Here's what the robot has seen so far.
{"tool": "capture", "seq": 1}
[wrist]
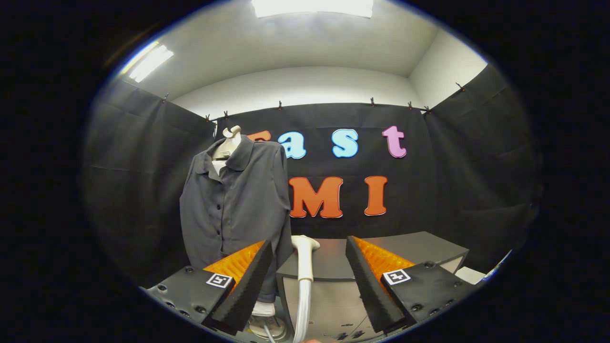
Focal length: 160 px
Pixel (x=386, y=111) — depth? 44.5 in
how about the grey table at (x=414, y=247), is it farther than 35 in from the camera No
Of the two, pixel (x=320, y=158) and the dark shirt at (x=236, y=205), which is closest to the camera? The dark shirt at (x=236, y=205)
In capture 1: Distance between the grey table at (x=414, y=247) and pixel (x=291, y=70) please 105.7 in
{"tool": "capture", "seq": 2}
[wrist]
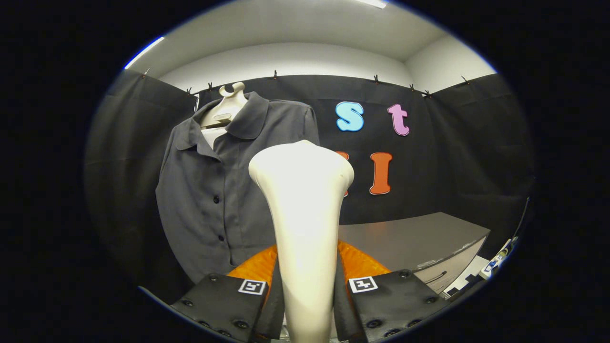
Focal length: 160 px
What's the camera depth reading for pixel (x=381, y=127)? 37.8 in
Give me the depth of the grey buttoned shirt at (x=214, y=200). 11.1 in
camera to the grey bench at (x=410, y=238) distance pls 14.5 in
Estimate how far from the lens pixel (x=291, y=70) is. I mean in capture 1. 72.6 in
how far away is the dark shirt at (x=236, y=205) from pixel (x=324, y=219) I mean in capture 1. 29.1 in
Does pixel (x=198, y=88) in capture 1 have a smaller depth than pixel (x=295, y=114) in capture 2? No
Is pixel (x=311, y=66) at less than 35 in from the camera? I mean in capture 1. No
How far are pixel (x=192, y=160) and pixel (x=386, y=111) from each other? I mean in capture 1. 56.6 in
